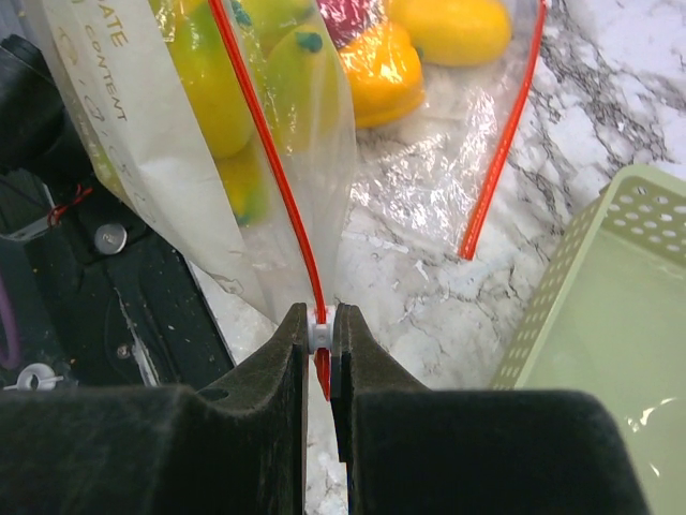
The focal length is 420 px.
(1) I'd like the distance from the camera to pixel x=413, y=92. No need to be exact.
Solution: about 34 cm
(2) Can you tell how far pixel x=92, y=311 is from the camera? No need to be exact.
Solution: about 36 cm
(3) I need the actual distance from pixel x=413, y=92 to pixel x=636, y=431, not the on-screen one. No need to be exact.
Solution: about 32 cm
(4) What distance is there between pixel x=414, y=194 and pixel x=642, y=372? No need to be exact.
Solution: about 23 cm
(5) What distance separates pixel x=642, y=372 from the camera? No need to be exact.
Solution: about 33 cm
(6) camera to pixel x=636, y=431 distance pls
No need to be exact.
Solution: about 32 cm
(7) what is distance of pixel x=187, y=284 to the camera
No need to be exact.
Solution: about 37 cm
